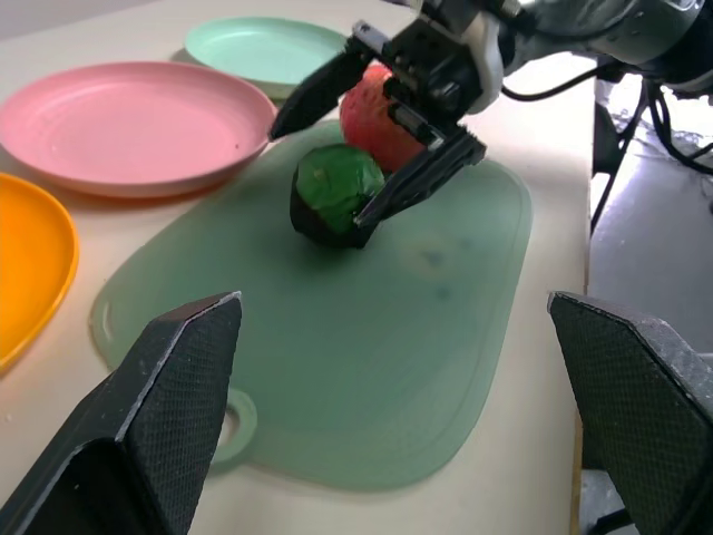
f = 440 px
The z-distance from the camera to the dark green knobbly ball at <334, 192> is 233 millimetres.
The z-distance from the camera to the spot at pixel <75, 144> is 318 millimetres.
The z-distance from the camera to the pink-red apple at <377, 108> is 297 millimetres.
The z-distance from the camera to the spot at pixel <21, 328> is 205 millimetres.
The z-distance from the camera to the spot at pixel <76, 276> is 237 millimetres.
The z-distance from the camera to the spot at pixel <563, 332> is 96 millimetres.
